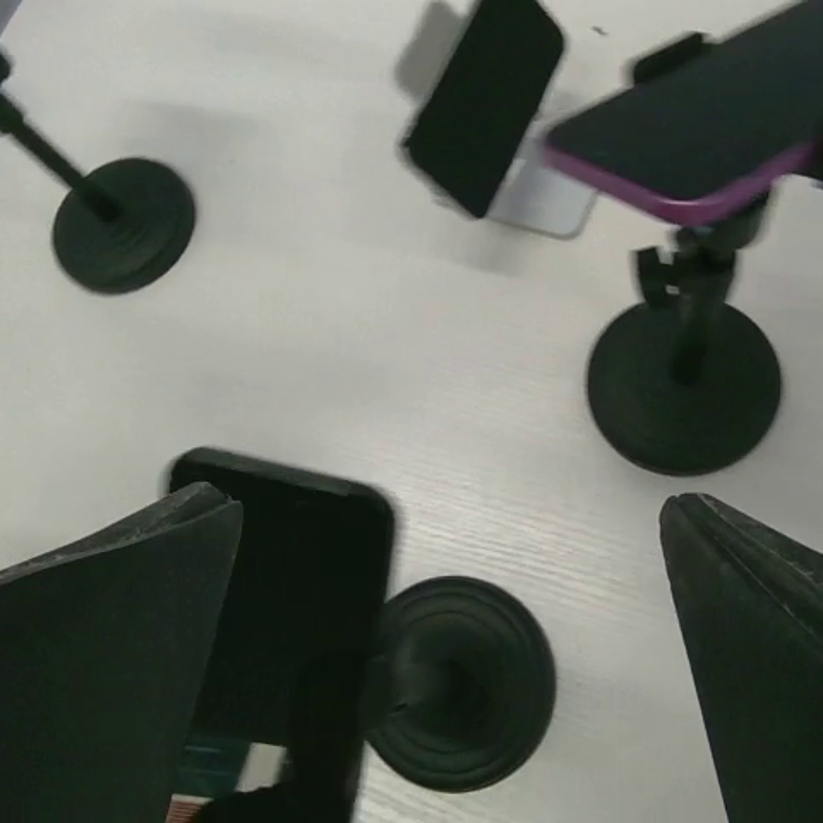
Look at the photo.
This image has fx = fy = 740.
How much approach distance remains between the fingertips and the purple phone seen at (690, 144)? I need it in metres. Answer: 0.114 metres
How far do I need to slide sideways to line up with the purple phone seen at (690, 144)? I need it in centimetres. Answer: right: 6.9 centimetres
